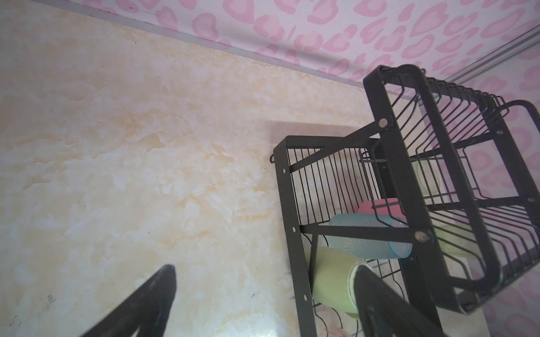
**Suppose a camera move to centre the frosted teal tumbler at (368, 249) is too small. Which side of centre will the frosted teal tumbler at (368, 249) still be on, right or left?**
right

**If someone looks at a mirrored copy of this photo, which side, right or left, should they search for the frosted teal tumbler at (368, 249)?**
left

